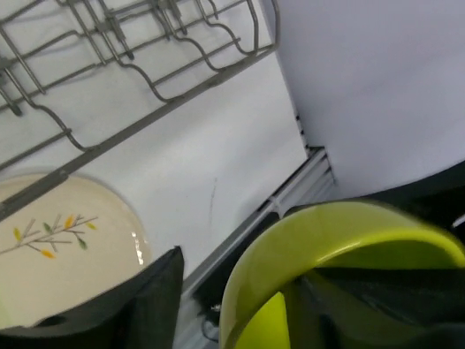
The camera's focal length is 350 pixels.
(1) Identify whether the plate at (72, 245) is left or right of the gripper in the image.
[A] right
[B] left
Solution: [B] left
(2) Forward gap along the gripper's axis between gripper tips and the plate at (72, 245)?
[A] 4 cm
[B] 6 cm
[C] 8 cm
[D] 11 cm
Solution: [D] 11 cm
